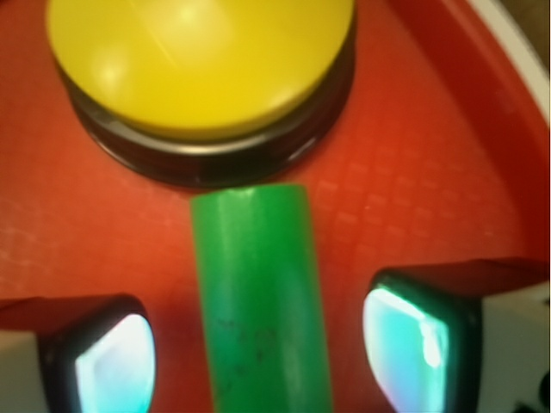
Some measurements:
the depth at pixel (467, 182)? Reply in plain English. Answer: Pixel (467, 182) sits about 9 centimetres away.
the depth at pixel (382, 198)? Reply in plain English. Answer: Around 9 centimetres.
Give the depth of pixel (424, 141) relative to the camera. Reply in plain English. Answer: 9 centimetres or so.
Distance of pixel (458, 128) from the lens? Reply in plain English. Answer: Depth: 9 centimetres.
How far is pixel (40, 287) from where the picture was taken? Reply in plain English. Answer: 8 centimetres.
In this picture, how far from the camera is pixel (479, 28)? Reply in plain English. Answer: 8 centimetres or so.
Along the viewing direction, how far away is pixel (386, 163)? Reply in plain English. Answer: The camera is 9 centimetres from pixel (386, 163).
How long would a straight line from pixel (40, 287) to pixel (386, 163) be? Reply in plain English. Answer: That's roughly 12 centimetres.
